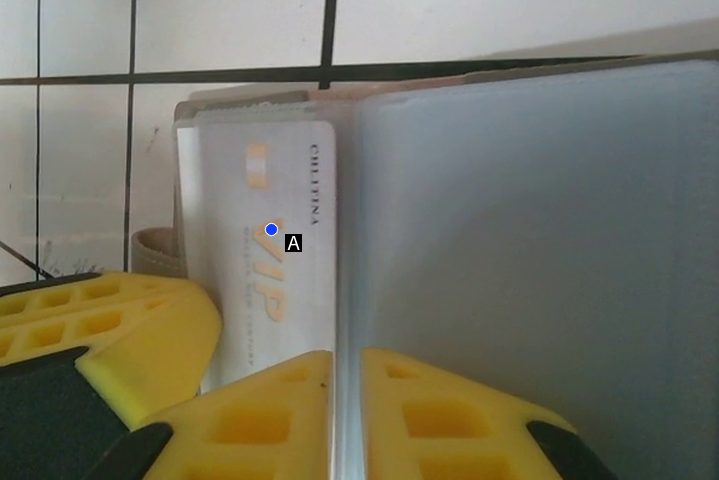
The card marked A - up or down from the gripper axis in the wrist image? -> up
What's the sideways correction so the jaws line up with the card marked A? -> 18 mm to the left
